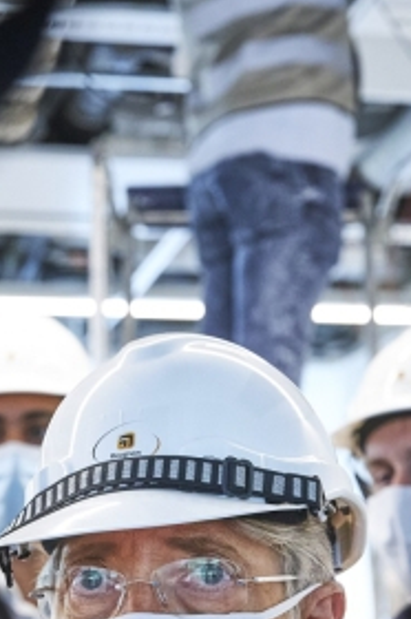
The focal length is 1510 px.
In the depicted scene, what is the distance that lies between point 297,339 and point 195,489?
118 centimetres

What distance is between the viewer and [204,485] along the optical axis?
52.1 inches

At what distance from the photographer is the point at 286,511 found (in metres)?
1.40

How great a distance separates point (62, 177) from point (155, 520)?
4877mm

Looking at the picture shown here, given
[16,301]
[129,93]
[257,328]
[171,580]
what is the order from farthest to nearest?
[16,301] → [129,93] → [257,328] → [171,580]

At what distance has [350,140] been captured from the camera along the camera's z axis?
272cm

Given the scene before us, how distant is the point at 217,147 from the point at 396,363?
0.52 m

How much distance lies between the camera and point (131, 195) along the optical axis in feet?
14.7

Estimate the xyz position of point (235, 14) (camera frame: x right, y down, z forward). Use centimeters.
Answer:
(6, -56, 286)

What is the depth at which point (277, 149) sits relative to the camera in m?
2.62

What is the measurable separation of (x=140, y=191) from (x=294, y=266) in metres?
1.98

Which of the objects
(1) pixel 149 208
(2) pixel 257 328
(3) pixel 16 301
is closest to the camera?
(2) pixel 257 328

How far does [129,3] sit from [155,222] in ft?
2.14

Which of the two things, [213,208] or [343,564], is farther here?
[213,208]

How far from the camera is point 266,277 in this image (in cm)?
254

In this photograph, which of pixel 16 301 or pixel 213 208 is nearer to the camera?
pixel 213 208

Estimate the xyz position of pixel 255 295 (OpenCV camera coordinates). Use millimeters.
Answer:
(83, -24, 2518)

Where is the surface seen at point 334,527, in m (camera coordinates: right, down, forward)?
(0.13, 0.21, 1.49)

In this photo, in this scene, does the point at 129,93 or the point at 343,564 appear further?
the point at 129,93

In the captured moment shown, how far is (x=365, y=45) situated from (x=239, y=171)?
222 cm

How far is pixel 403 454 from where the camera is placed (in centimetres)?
249

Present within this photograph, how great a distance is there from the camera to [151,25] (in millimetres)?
4589

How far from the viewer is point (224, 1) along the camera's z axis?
290cm
